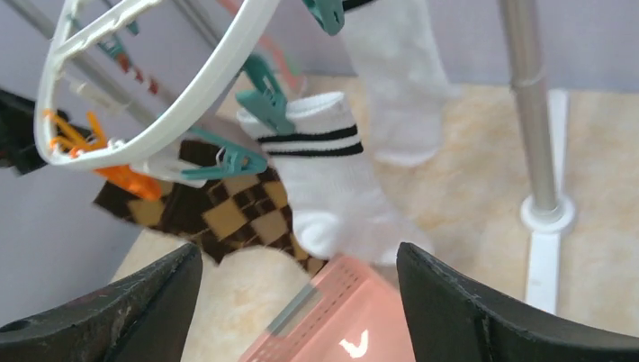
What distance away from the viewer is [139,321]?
3.61 inches

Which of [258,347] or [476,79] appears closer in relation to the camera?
[258,347]

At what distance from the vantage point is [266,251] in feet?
2.107

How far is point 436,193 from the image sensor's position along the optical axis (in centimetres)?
56.7

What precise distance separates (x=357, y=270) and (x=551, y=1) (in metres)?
0.413

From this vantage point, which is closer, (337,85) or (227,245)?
(227,245)

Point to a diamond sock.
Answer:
[224,212]

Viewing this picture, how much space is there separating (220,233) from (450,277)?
0.286m

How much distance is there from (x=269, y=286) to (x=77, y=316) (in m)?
0.549

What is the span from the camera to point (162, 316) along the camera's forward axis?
10.6 centimetres

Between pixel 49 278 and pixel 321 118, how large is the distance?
2.465 ft

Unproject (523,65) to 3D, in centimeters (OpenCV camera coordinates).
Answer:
(14.3, -8.1, 27.9)

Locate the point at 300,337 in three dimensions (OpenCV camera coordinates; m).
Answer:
(-0.026, 0.208, 0.508)

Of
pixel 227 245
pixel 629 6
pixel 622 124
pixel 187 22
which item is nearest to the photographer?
pixel 227 245

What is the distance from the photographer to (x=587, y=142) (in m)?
0.512

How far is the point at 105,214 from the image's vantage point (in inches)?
31.41

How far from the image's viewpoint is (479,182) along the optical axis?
1.798 ft

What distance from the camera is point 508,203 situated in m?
0.516

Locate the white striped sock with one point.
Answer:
[337,190]
